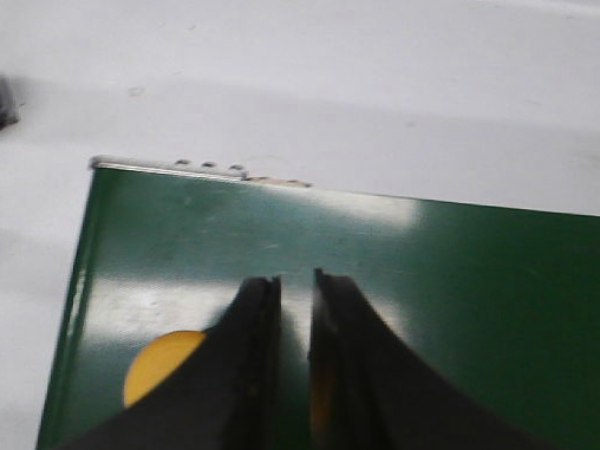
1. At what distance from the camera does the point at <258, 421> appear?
The camera is 3.3 inches from the point at <258, 421>.
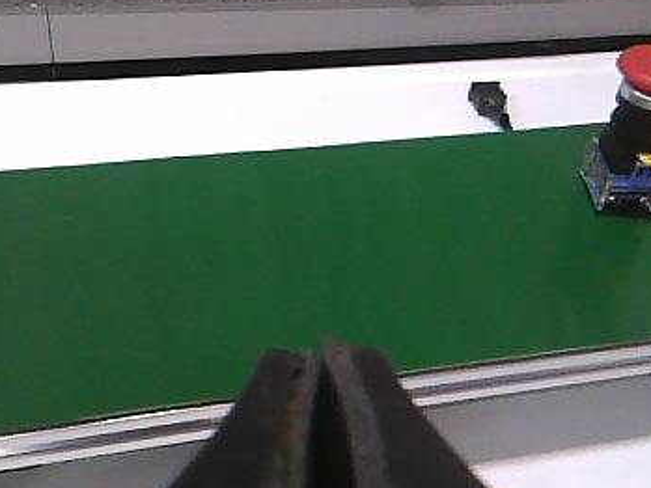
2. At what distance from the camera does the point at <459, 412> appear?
The camera is 17.3 inches from the point at <459, 412>.
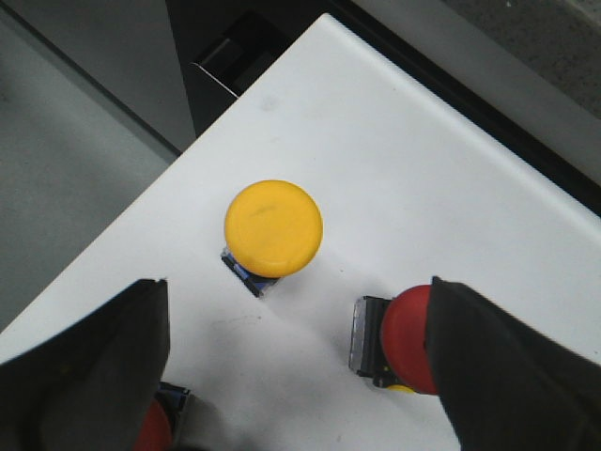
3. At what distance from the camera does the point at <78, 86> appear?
The camera is 41.0 inches from the point at <78, 86>.
